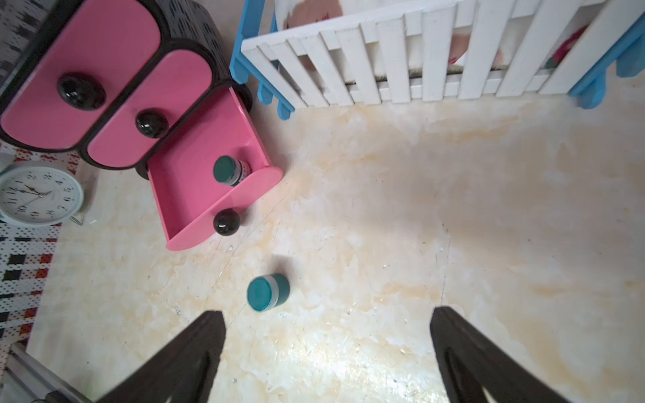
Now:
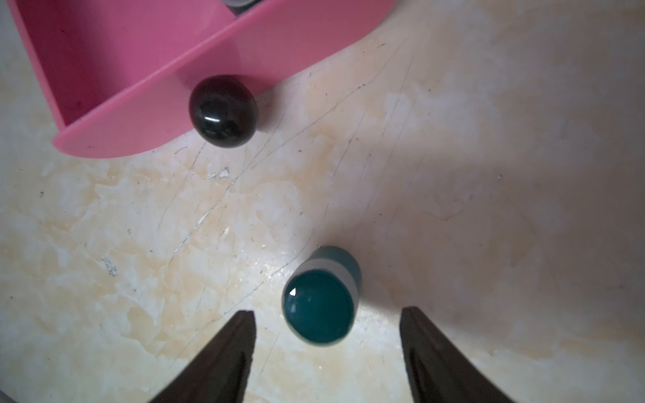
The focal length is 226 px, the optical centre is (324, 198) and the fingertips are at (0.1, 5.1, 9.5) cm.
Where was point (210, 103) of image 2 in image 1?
[220, 220]
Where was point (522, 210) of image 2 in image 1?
[346, 239]
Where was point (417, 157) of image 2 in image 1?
[304, 225]
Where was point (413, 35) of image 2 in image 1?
[296, 178]
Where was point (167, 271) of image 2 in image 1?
[204, 305]
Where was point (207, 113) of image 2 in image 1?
[219, 224]
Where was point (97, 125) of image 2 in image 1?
[181, 236]
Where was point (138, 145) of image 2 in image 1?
[195, 242]
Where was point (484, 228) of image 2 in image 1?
[333, 250]
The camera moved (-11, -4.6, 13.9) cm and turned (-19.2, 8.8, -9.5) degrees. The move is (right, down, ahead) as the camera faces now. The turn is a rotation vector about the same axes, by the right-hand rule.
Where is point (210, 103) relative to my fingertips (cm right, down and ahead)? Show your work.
Same point in image 1: (220, 220)
Lens distortion: small
Without the rotation = (220, 220) rotated by (19.2, -8.8, 9.5) degrees = (173, 118)
Disparity in x = 173 − 210 = -37 px
Pixels from centre = 173 − 324 = -151 px
Depth = (focal length × move right − pixels from centre × move ahead) / disparity = (226 × (-11) − (-151) × 13.9) / (-37) = (-2486 − (-2098.9)) / (-37) = -387.1 / (-37) = 10.5 cm
Right of the camera ≈ -5.3 cm
Down from the camera ≈ -4.1 cm
From the fingertips = (right, down, depth) − fingertips = (-5.3, -4.1, 10.5) − (0.1, 5.1, 9.5) = (-5.4, -9.2, 1.0) cm
Is that point where the fingertips would close? no
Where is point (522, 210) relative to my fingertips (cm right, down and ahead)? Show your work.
Same point in image 1: (346, 239)
Lens distortion: small
Without the rotation = (346, 239) rotated by (19.2, -8.8, 9.5) degrees = (310, 163)
Disparity in x = 310 − 522 = -212 px
Pixels from centre = 310 − 324 = -14 px
Depth = (focal length × move right − pixels from centre × move ahead) / disparity = (226 × (-11) − (-14) × 13.9) / (-212) = (-2486 − (-194.6)) / (-212) = -2291.4 / (-212) = 10.8 cm
Right of the camera = (x − centre x) × depth / focal length = (522 − 324) × 10.8 / 226 = 9.5 cm
Down from the camera = (y − centre y) × depth / focal length = (210 − 198) × 10.8 / 226 = 0.6 cm
From the fingertips = (right, down, depth) − fingertips = (9.5, 0.6, 10.8) − (0.1, 5.1, 9.5) = (9.4, -4.5, 1.3) cm
Is that point where the fingertips would close? no
